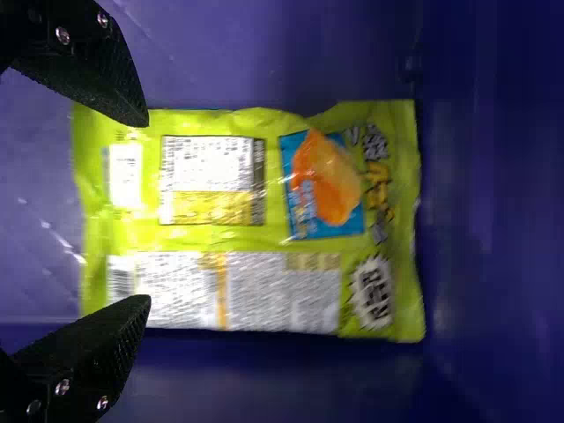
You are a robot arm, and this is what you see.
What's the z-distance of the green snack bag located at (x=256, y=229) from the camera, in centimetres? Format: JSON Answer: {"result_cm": 22.0}
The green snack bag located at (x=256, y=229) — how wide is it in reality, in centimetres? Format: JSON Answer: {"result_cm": 14.6}
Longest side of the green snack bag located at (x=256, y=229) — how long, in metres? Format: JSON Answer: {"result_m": 0.233}
